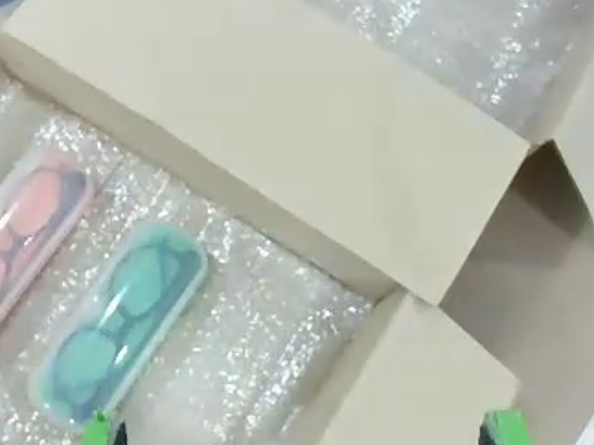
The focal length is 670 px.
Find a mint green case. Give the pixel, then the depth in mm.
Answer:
(122, 320), 468 mm

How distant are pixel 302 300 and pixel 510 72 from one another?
0.837ft

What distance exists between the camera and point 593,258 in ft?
1.675

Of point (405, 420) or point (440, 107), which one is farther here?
point (440, 107)

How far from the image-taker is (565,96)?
45.1cm

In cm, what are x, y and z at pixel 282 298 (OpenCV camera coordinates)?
(-1.1, 5.6, 48.7)

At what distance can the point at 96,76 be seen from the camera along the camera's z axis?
1.433 ft

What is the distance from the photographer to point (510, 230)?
512 millimetres

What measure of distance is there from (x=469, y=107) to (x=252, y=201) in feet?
0.516

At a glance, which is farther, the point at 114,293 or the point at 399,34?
the point at 399,34

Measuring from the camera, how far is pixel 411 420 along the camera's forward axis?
37.8 cm

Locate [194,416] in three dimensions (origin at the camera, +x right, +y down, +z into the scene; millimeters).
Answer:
(-74, 139, 462)

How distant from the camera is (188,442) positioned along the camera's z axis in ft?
1.498

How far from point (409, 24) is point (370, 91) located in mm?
132

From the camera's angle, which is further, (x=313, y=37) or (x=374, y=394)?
(x=313, y=37)

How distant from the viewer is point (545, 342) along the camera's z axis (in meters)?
0.492

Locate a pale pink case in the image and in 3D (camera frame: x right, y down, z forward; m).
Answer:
(6, 254), at (-0.223, 0.023, 0.479)

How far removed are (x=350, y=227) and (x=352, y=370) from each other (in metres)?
0.088

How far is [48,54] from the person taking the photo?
44.1cm
